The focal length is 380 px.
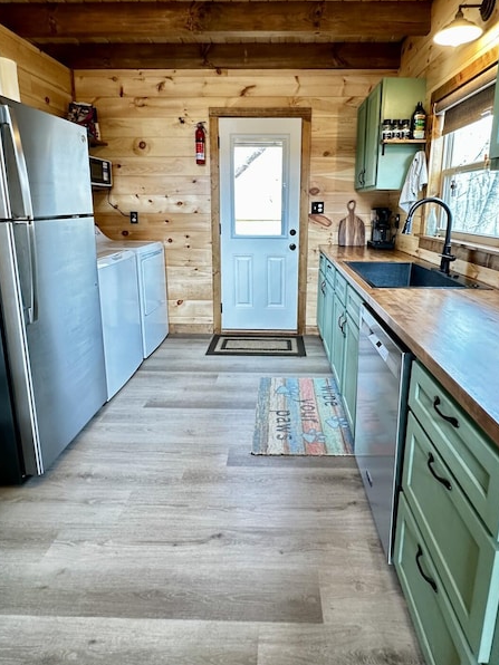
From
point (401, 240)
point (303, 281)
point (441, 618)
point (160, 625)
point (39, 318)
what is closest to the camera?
point (441, 618)

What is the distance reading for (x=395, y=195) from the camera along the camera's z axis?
3.36 metres

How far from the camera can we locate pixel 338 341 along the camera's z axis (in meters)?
2.54

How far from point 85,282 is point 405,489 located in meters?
1.94

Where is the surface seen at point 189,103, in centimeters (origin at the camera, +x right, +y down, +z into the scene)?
(-57, -219, 335)

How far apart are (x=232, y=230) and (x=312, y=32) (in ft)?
5.91

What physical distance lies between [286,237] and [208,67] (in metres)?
1.73

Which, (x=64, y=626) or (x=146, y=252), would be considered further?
(x=146, y=252)

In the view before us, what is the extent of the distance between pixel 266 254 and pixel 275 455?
7.08ft

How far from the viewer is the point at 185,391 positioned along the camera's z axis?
2911 millimetres

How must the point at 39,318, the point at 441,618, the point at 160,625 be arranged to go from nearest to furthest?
the point at 441,618
the point at 160,625
the point at 39,318

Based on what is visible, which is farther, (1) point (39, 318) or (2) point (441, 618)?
(1) point (39, 318)

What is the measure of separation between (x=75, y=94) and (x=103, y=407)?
2972mm

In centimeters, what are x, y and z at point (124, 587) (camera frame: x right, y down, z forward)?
(-44, 90, 153)

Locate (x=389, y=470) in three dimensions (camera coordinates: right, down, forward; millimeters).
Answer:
(509, 482, 1411)

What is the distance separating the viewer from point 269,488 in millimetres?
1958

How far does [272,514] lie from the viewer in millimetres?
1801

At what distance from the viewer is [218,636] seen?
53.5 inches

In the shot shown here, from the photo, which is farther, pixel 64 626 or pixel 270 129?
pixel 270 129

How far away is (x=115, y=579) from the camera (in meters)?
1.56

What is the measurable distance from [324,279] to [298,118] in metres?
1.59

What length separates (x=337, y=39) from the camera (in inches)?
115

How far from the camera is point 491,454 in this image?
2.50ft
